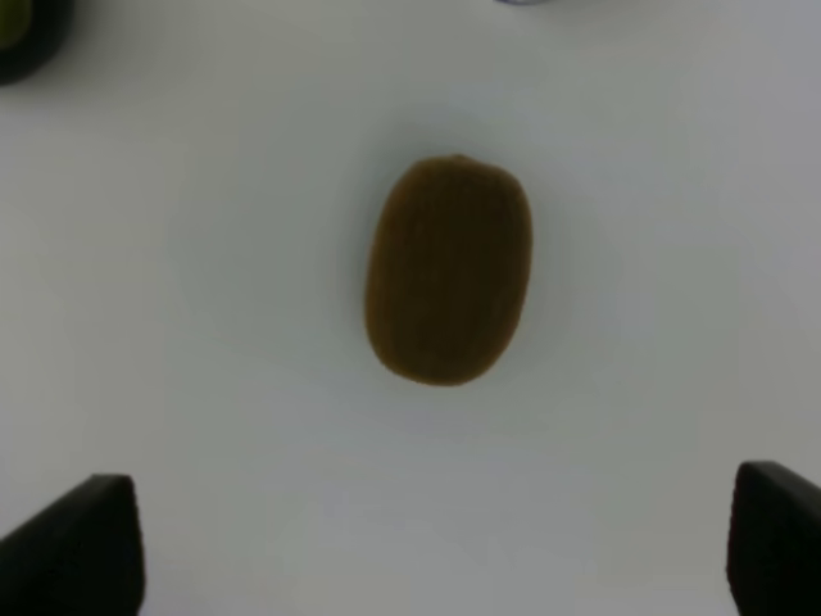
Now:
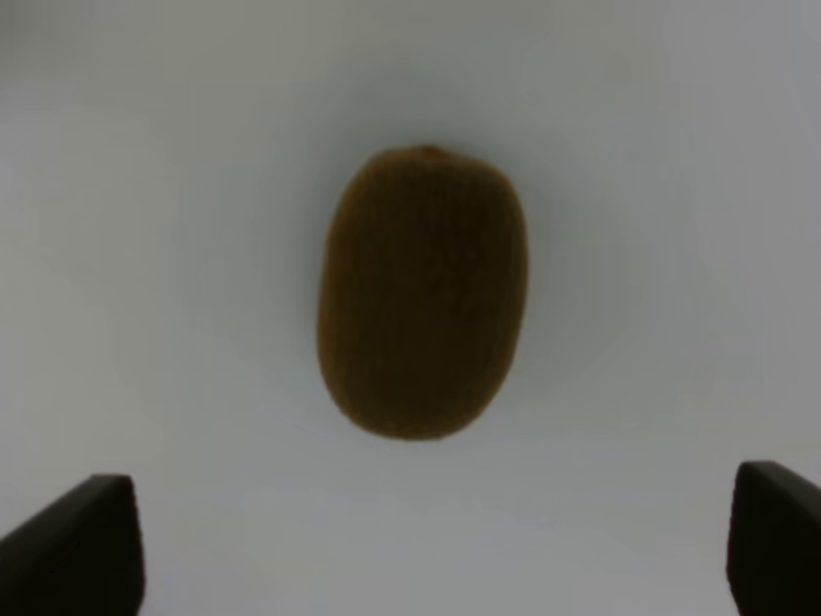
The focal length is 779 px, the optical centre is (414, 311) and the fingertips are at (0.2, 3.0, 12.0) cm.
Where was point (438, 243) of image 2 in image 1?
[469, 222]
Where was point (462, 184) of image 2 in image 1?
[488, 177]
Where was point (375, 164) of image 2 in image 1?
[420, 165]
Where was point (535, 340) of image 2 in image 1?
[532, 318]
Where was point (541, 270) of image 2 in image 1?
[539, 261]
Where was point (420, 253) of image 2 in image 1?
[455, 230]
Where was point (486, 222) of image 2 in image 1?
[506, 207]
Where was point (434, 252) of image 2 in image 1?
[466, 229]
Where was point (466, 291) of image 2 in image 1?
[489, 260]
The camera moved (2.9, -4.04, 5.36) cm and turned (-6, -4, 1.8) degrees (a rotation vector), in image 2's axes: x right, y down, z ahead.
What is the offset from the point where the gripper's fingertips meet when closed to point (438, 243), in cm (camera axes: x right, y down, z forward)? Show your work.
In image 1: (469, 222)
Lens distortion: small
Without the rotation = (469, 222) rotated by (6, 4, -1.8) degrees = (521, 134)
Shift in y = 134 − 243 = -109 px
Pixels from centre = 134 − 311 = -177 px
Depth = (focal length × move down − pixels from centre × move ahead) / shift = (779 × (-4.04) − (-177) × 5.36) / (-109) = (-3147.16 − (-948.72)) / (-109) = -2198.44 / (-109) = 20.2 cm
Right of the camera = (x − centre x) × depth / focal length = (438 − 414) × 20.2 / 779 = 0.6 cm
Down from the camera = (y − centre y) × depth / focal length = (243 − 311) × 20.2 / 779 = -1.8 cm
Offset = (right, down, depth) − fingertips = (0.6, -1.8, 20.2) − (0.2, 3.0, 12.0) = (0.4, -4.8, 8.2) cm
Is that point where the fingertips would close? no
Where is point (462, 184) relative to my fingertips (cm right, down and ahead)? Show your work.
In image 1: (488, 177)
Lens distortion: small
Without the rotation = (488, 177) rotated by (6, 4, -1.8) degrees = (540, 86)
Shift in y = 86 − 184 = -98 px
Pixels from centre = 86 − 311 = -225 px
Depth = (focal length × move down − pixels from centre × move ahead) / shift = (779 × (-4.04) − (-225) × 5.36) / (-98) = (-3147.16 − (-1206)) / (-98) = -1941.16 / (-98) = 19.8 cm
Right of the camera = (x − centre x) × depth / focal length = (462 − 414) × 19.8 / 779 = 1.2 cm
Down from the camera = (y − centre y) × depth / focal length = (184 − 311) × 19.8 / 779 = -3.2 cm
Offset = (right, down, depth) − fingertips = (1.2, -3.2, 19.8) − (0.2, 3.0, 12.0) = (1.0, -6.2, 7.8) cm
Is that point where the fingertips would close? no
